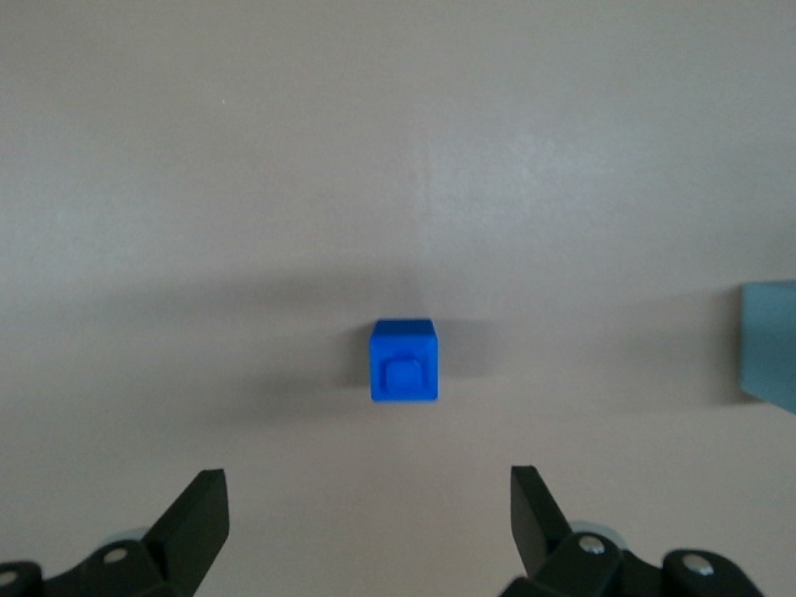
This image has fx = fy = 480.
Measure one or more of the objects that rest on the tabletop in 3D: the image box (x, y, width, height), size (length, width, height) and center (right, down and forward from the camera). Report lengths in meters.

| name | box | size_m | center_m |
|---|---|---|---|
| blue block | [369, 318, 70, 84] | [0.046, 0.044, 0.079] | [0.004, 0.040, 0.351] |

